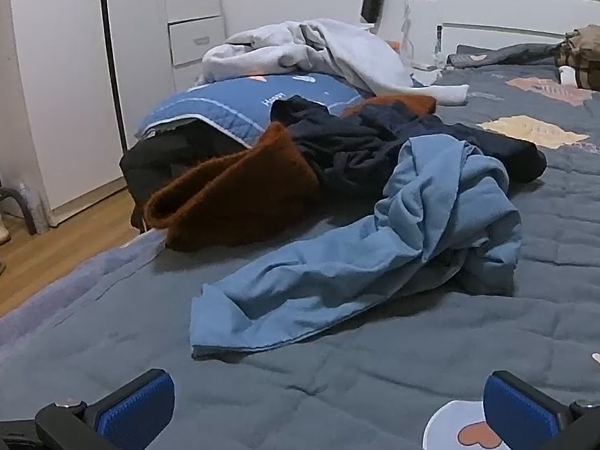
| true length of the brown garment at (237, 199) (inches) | 7 |
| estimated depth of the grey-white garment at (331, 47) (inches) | 41 |
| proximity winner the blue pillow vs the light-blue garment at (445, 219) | light-blue garment |
